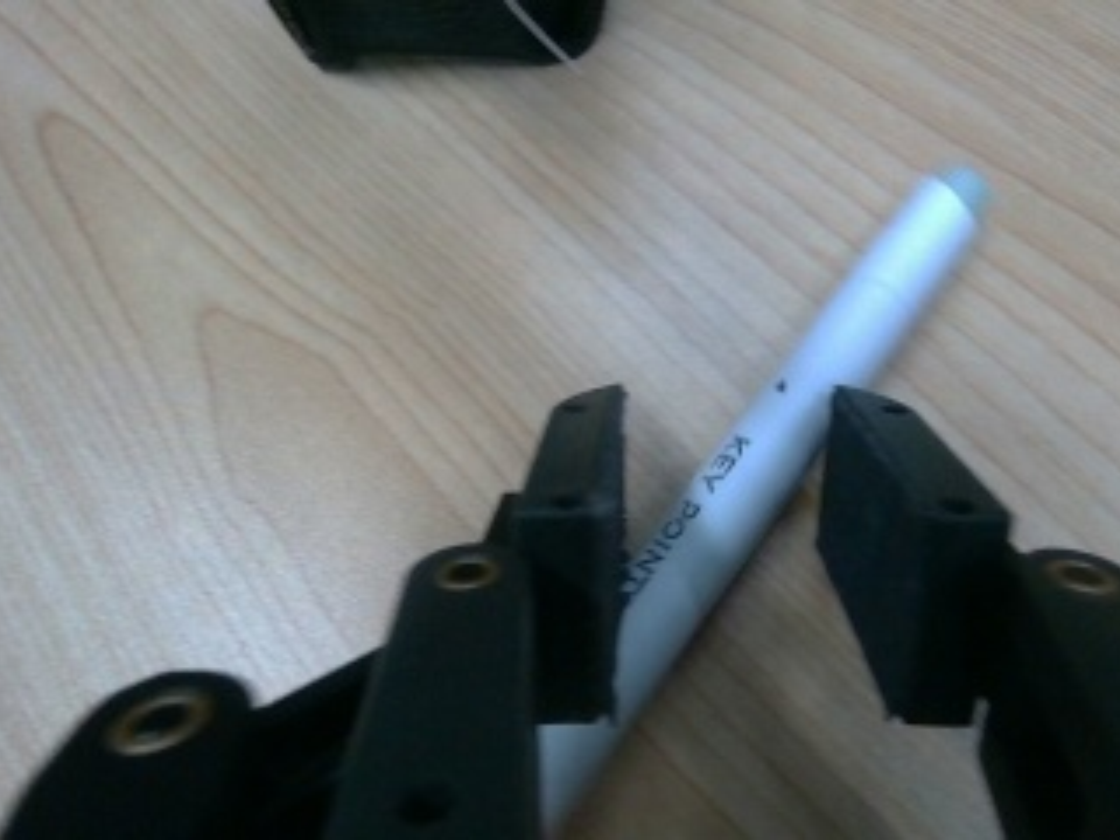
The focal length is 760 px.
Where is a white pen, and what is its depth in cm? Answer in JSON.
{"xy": [873, 299], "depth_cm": 11.7}
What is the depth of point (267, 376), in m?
0.121
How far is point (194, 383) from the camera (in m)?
0.120
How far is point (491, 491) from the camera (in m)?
0.113
